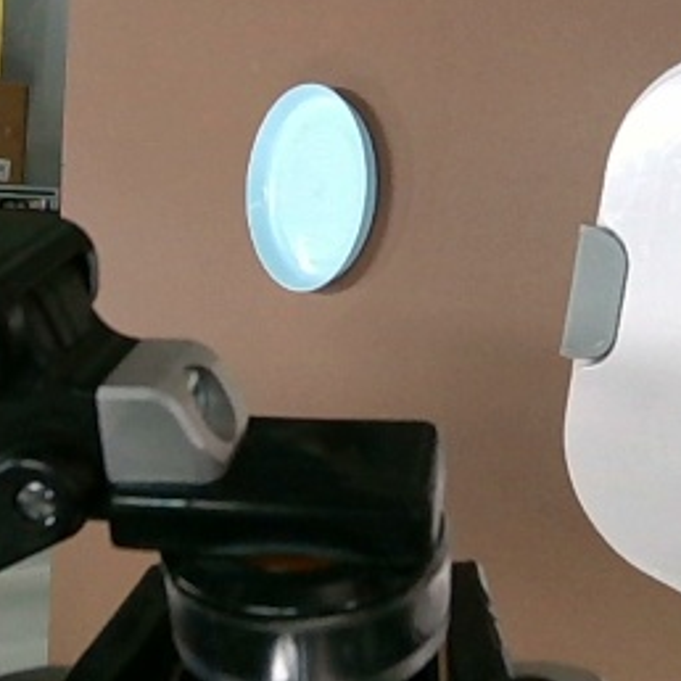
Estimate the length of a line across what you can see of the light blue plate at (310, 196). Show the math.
Physical span ≈ 18.2 cm
Edges: (311, 85), (311, 289)
Apparent span = 289 - 85 = 204 px
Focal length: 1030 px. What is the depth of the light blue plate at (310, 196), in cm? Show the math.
Distance from the camera = focal length × physical span / apparent span = 1030 × 18.2 / 204 = 91.9 cm
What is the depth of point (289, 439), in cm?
13.0
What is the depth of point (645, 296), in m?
0.462
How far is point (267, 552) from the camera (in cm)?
11.8
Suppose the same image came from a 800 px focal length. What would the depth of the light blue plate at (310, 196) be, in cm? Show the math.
Distance from the camera = focal length × physical span / apparent span = 800 × 18.2 / 204 = 71.4 cm
